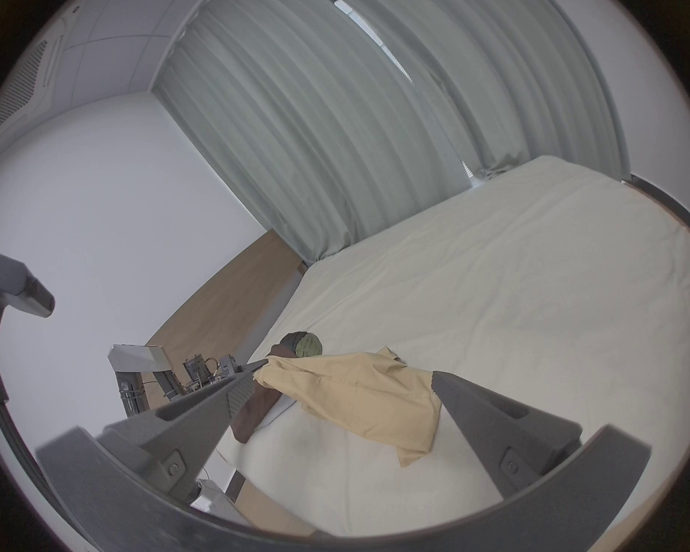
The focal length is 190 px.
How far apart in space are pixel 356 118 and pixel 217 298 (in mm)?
1358

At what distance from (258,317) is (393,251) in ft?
3.06

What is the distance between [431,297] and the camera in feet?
1.88

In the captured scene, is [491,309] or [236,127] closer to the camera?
[491,309]

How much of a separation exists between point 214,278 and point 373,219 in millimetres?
1136

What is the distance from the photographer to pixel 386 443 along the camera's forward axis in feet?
0.95

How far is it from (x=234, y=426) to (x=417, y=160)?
160.3cm

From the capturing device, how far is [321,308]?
96.5cm

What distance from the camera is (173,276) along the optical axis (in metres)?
0.90

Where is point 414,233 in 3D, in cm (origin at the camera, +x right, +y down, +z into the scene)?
(37.5, -22.7, 99.4)

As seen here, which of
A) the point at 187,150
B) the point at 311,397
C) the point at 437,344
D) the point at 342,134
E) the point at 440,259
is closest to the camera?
the point at 311,397

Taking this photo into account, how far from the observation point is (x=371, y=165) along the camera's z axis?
1.11 m

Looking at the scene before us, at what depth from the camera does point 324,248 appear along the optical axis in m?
1.59

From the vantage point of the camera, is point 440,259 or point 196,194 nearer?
point 440,259

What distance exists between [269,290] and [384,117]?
1350 millimetres

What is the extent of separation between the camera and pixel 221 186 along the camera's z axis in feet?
4.49

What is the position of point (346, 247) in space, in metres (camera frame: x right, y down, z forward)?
(0.014, -0.227, 1.514)

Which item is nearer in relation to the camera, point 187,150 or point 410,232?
point 410,232

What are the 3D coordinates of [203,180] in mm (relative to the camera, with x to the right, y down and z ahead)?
(-1145, -780, 1245)

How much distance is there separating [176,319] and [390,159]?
5.022 feet

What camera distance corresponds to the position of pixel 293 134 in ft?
3.55

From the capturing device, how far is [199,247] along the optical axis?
3.588ft

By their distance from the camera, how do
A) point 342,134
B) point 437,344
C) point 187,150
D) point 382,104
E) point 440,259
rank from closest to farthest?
point 437,344
point 440,259
point 382,104
point 342,134
point 187,150
